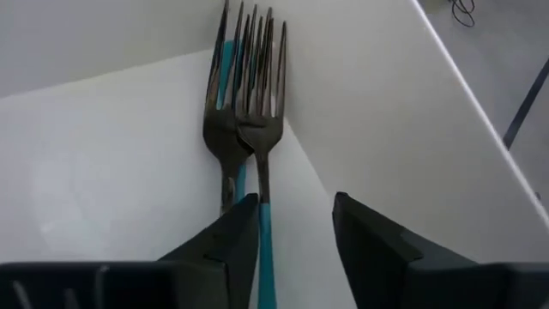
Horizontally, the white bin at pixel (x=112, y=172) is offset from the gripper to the left.
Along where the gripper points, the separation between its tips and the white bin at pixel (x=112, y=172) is 0.005 meters.
